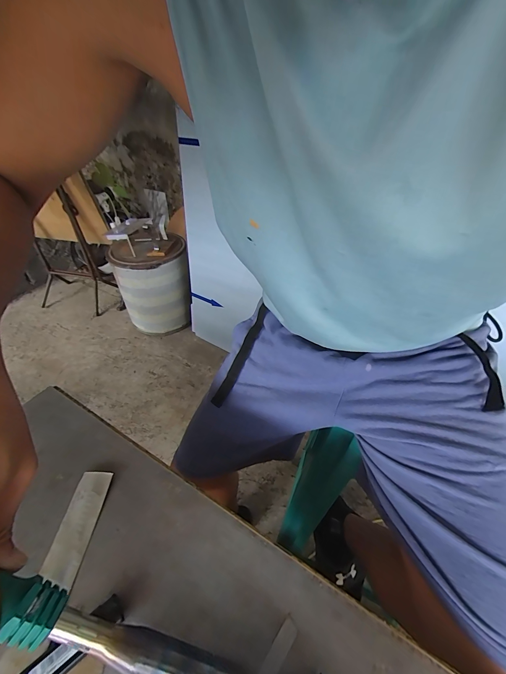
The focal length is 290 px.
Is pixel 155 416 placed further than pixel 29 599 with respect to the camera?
Yes

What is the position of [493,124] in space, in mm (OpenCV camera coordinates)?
(123, -109, 149)

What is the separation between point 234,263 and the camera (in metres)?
1.467

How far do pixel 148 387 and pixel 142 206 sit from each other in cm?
177.4

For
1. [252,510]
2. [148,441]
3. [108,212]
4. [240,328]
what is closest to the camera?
[240,328]

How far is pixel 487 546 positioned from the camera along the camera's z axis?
280mm

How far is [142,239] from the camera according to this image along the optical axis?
1593mm

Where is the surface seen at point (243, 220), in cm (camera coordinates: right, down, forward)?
(-0.9, -11.3, 27.9)

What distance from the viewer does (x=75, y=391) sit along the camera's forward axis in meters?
1.416

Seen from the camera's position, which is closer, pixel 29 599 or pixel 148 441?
pixel 29 599

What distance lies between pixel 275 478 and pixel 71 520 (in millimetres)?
889

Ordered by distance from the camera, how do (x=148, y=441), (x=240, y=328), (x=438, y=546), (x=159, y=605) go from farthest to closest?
(x=148, y=441) → (x=240, y=328) → (x=438, y=546) → (x=159, y=605)

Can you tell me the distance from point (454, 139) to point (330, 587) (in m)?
0.368

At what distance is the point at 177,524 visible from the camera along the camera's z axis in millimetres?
316

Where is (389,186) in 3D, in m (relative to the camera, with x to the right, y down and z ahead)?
(0.087, -0.096, 0.184)

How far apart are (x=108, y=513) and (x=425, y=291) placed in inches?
15.54

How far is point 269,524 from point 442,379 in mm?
857

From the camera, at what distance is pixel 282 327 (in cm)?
47.0

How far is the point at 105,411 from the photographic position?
1.329 metres

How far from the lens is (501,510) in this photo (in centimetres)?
28.9

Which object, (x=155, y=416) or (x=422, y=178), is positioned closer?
(x=422, y=178)

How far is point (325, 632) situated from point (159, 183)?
8.120ft

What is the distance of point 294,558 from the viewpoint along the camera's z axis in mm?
293
